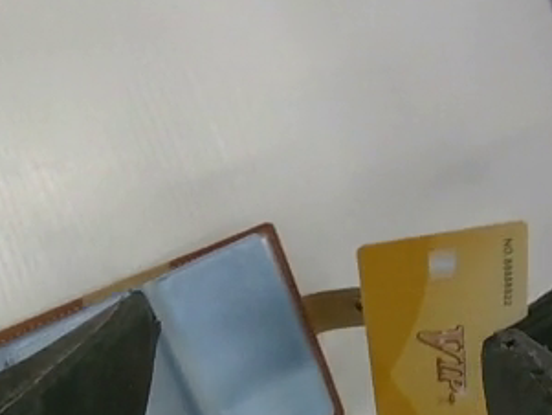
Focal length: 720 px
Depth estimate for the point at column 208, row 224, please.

0.340m

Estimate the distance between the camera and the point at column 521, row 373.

0.119m

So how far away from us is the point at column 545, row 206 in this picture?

0.576m

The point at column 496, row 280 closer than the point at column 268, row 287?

yes

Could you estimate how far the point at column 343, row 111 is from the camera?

0.429m

